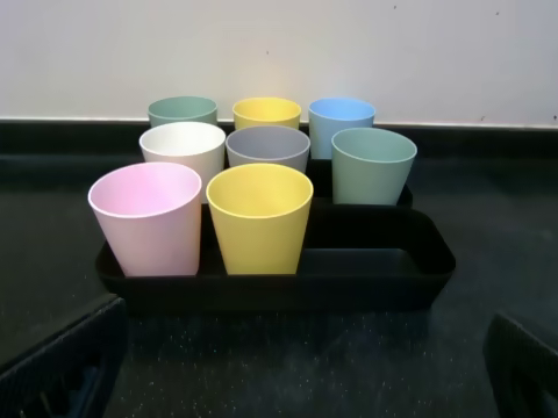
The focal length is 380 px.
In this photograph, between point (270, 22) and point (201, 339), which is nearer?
point (201, 339)

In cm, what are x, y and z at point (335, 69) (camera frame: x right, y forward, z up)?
(6.8, 45.0, 16.8)

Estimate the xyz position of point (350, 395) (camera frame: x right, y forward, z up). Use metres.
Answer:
(0.044, 0.228, -0.114)

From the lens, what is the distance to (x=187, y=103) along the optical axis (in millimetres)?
428

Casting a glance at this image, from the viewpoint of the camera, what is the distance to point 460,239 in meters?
0.366

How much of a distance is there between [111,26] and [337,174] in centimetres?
30.8

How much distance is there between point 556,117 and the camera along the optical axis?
0.493 m

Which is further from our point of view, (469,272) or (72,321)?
(469,272)

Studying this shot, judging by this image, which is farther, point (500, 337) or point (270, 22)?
point (270, 22)

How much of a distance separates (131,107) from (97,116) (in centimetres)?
4.7

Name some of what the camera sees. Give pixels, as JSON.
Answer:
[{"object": "tray", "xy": [390, 273]}]

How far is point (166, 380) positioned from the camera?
0.235 meters

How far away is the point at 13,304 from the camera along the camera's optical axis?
0.286m

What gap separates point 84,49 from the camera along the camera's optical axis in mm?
433

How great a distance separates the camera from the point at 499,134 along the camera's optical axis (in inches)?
19.19

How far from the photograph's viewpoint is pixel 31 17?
41.5cm

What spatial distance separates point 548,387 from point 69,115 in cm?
53.4

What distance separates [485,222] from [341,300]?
217mm
